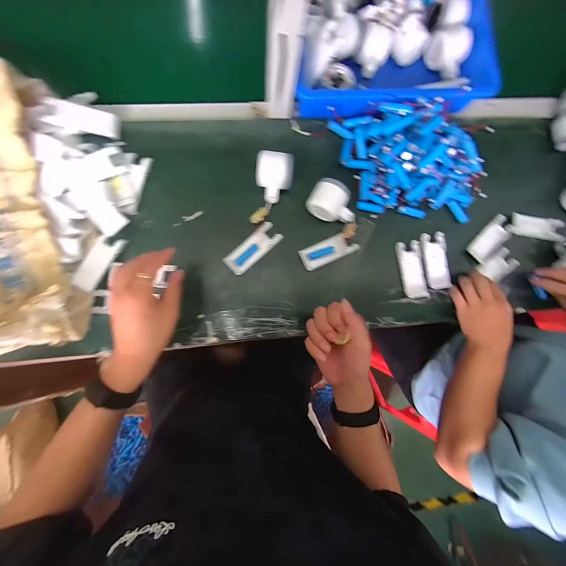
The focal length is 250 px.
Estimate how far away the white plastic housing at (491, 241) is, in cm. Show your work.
Opposite edges: (506, 217), (469, 255)
True size ~ 10.4 cm
Size in pixels = sqrt((506 - 469)**2 + (255 - 217)**2) = 53 px
Depth = focal length * true size / size in pixels = 250 * 10.4 / 53 = 49.1 cm
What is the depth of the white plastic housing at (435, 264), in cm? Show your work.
Opposite edges: (435, 232), (443, 290)
True size ~ 11.1 cm
Size in pixels = sqrt((443 - 435)**2 + (290 - 232)**2) = 59 px
Depth = focal length * true size / size in pixels = 250 * 11.1 / 59 = 47.0 cm
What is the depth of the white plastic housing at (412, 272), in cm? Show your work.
Opposite edges: (403, 242), (414, 299)
True size ~ 11.1 cm
Size in pixels = sqrt((414 - 403)**2 + (299 - 242)**2) = 58 px
Depth = focal length * true size / size in pixels = 250 * 11.1 / 58 = 47.8 cm
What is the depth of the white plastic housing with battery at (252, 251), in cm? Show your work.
Opposite edges: (226, 265), (272, 224)
True size ~ 11.0 cm
Size in pixels = sqrt((272 - 226)**2 + (265 - 224)**2) = 62 px
Depth = focal length * true size / size in pixels = 250 * 11.0 / 62 = 44.4 cm
